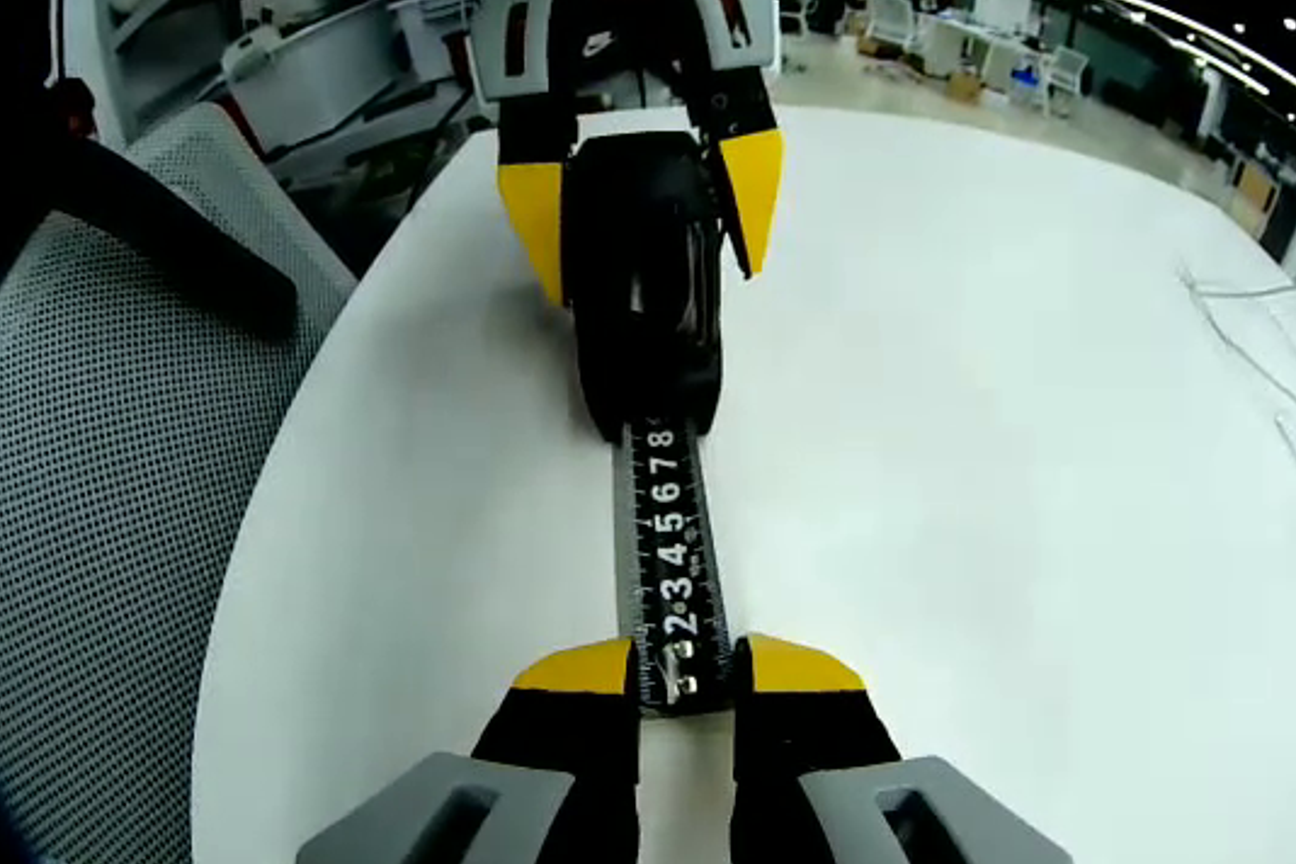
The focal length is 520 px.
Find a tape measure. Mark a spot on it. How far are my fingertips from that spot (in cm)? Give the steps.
Where the fingertips would meet: pixel (703, 622), depth: about 12.5 cm
Tape measure: pixel (680, 634), depth: about 11.8 cm
Ahead = object depth - fingertip depth = 11.8 - 12.5 = -0.7 cm
Right of the fingertips: about -0.6 cm
Down from the fingertips: about 0.0 cm
Distance = sqrt(ahead^2 + right^2 + down^2) = sqrt((-0.7)^2 + (-0.6)^2 + 0.0^2) = 0.9 cm
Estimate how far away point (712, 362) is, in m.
0.16
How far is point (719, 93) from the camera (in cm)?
14.1
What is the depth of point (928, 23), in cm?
298.4
